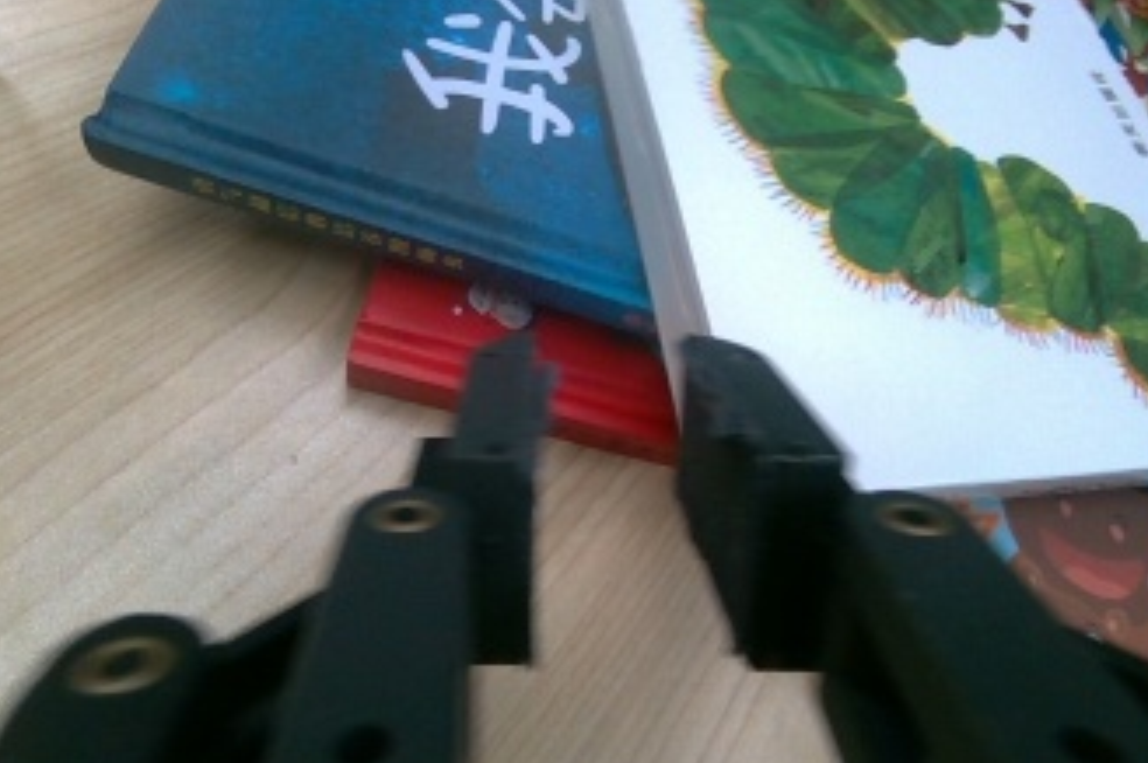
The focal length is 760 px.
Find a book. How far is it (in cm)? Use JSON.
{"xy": [362, 103], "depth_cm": 13.7}
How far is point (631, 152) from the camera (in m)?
0.143
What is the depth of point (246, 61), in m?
0.135
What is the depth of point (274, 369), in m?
0.144
